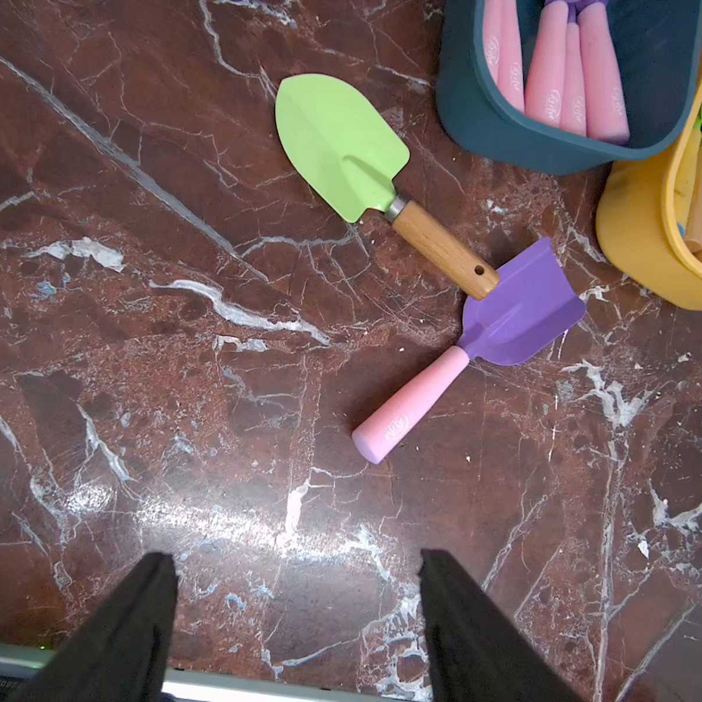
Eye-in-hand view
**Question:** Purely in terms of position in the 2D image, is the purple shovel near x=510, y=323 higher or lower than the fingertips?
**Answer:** higher

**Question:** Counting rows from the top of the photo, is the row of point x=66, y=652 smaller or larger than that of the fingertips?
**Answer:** larger

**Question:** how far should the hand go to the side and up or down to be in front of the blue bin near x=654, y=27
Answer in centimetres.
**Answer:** 25.7 right, 15.4 up

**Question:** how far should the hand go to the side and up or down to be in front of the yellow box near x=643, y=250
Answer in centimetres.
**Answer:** 25.6 right, 1.9 up

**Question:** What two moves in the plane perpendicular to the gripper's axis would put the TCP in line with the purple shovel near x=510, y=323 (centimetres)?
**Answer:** 16.5 right, 3.1 down

